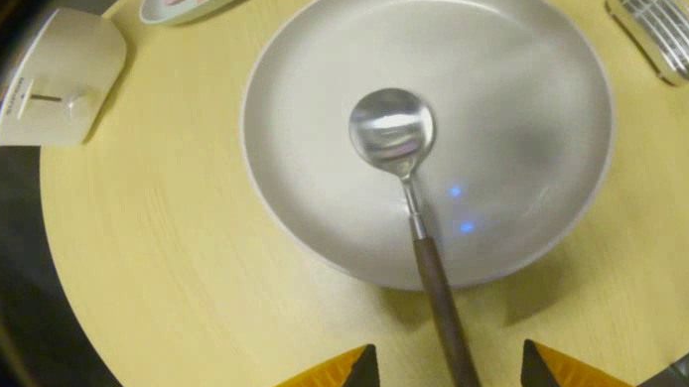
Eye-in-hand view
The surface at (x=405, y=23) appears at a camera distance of 7.2 inches.
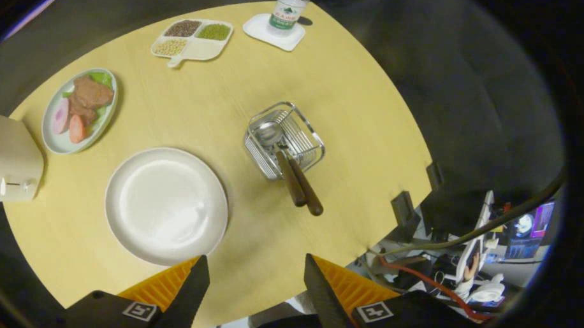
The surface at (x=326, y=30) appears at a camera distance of 19.6 inches.
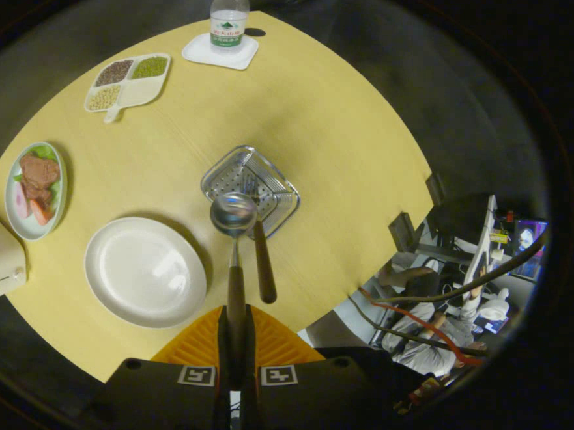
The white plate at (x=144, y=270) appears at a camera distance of 10.5 inches.
